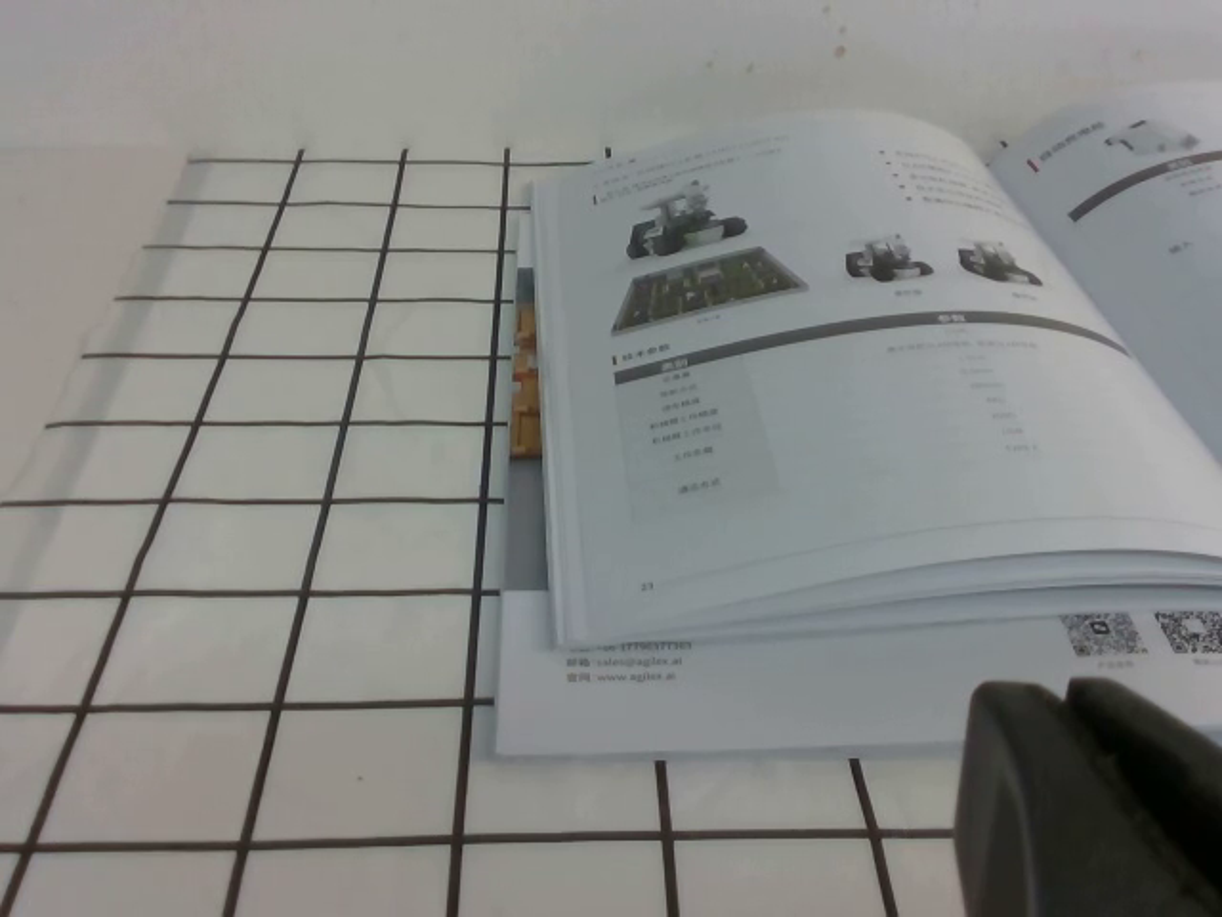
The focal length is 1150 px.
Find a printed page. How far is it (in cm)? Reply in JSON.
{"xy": [825, 367], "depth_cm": 38.9}
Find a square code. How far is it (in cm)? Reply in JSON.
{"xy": [1096, 635], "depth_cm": 33.6}
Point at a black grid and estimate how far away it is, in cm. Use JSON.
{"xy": [669, 835], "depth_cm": 28.7}
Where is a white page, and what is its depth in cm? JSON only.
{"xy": [875, 692], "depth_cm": 32.1}
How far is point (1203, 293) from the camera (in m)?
0.446
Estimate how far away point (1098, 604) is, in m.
0.343
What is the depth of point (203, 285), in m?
0.487
